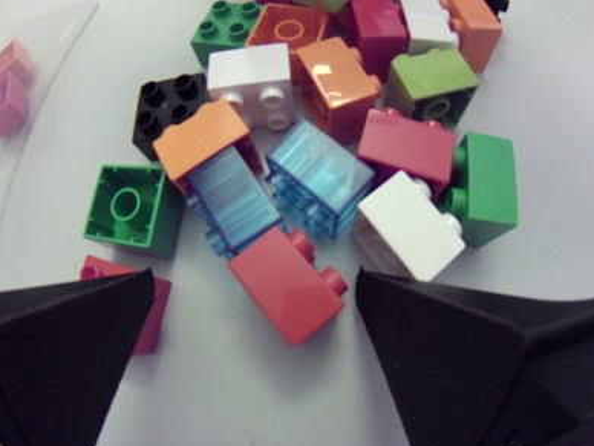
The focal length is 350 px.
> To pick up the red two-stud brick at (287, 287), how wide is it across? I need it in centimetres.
1.9cm
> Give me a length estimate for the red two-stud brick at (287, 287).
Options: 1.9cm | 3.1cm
3.1cm
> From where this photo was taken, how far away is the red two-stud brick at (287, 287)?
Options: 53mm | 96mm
96mm
